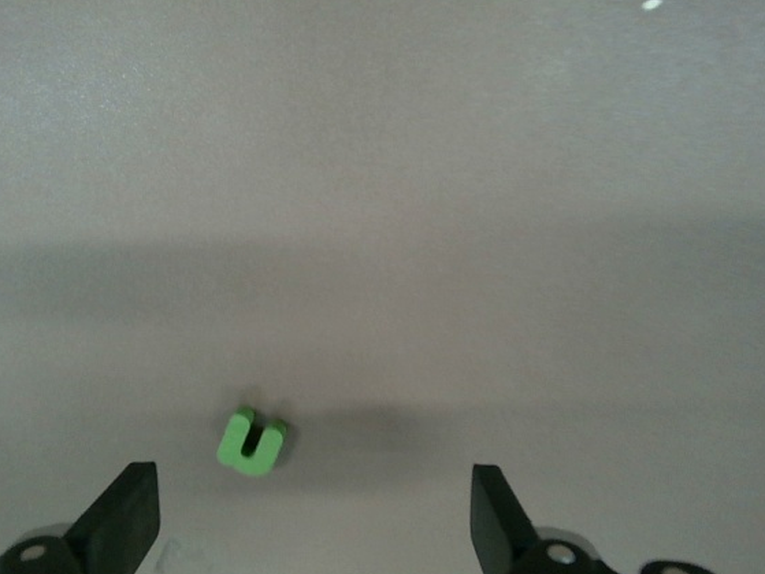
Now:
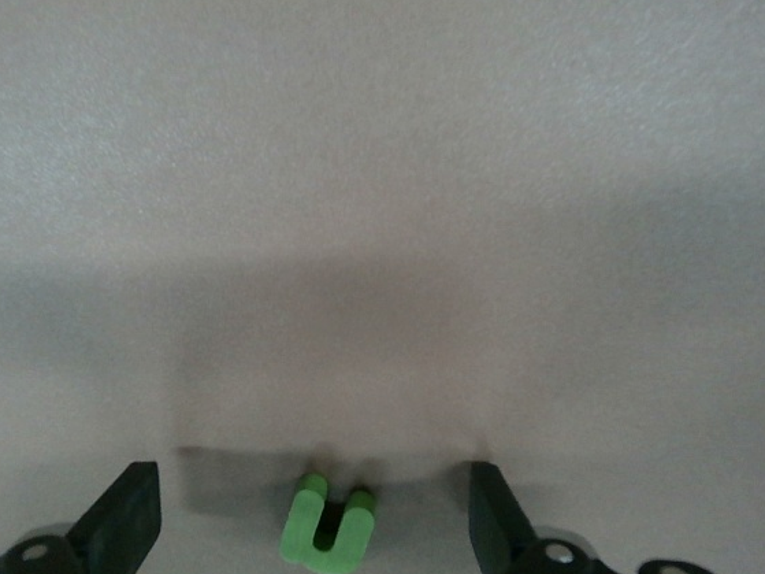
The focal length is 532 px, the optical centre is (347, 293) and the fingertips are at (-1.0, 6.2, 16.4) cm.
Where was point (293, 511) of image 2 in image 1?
[228, 429]
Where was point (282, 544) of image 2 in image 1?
[219, 452]
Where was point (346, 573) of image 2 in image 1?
[262, 473]
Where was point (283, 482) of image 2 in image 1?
[223, 410]
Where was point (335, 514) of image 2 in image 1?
[257, 432]
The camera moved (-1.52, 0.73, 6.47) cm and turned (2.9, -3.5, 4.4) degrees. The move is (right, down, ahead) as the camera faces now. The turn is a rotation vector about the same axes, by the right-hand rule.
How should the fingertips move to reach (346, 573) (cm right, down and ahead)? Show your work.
In image 1: (262, 473)
Lens distortion: small
Corrected for the turn = (262, 473) rotated by (-2.9, 3.5, -4.4) degrees = (309, 507)
Disparity in y = 507 - 573 = -66 px
Pixels from centre = 507 - 293 = 214 px
Depth = (focal length × move down - pixels from centre × move ahead) / disparity = (532 × 0.73 - 214 × 6.47) / (-66) = (388.36 - 1384.58) / (-66) = -996.22 / (-66) = 15.1 cm
Right of the camera = (x - centre x) × depth / focal length = (346 - 347) × 15.1 / 532 = 0.0 cm
Down from the camera = (y - centre y) × depth / focal length = (573 - 293) × 15.1 / 532 = 7.9 cm
From the fingertips = (right, down, depth) - fingertips = (0.0, 7.9, 15.1) - (-1.0, 6.2, 16.4) = (1.0, 1.7, -1.3) cm
Between the fingers? maybe
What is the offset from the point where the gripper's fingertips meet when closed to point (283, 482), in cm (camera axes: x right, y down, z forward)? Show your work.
In image 1: (223, 410)
Lens distortion: small
Corrected for the turn = (223, 410) rotated by (-2.9, 3.5, -4.4) degrees = (266, 445)
Disparity in y = 445 - 482 = -37 px
Pixels from centre = 445 - 293 = 152 px
Depth = (focal length × move down - pixels from centre × move ahead) / disparity = (532 × 0.73 - 152 × 6.47) / (-37) = (388.36 - 983.44) / (-37) = -595.08 / (-37) = 16.1 cm
Right of the camera = (x - centre x) × depth / focal length = (283 - 347) × 16.1 / 532 = -1.9 cm
Down from the camera = (y - centre y) × depth / focal length = (482 - 293) × 16.1 / 532 = 5.7 cm
From the fingertips = (right, down, depth) - fingertips = (-1.9, 5.7, 16.1) - (-1.0, 6.2, 16.4) = (-0.9, -0.5, -0.3) cm
Between the fingers? yes
